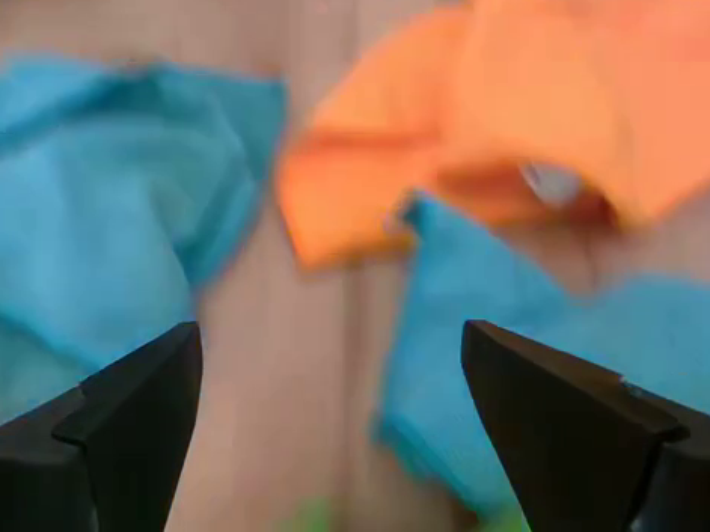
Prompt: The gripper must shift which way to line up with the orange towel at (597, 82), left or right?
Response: right

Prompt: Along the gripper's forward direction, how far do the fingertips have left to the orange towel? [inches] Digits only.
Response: 6.7

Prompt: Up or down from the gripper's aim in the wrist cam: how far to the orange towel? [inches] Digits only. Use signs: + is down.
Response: -2.3

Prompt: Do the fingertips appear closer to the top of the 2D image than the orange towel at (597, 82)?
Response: no

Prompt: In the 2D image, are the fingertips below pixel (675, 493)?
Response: no

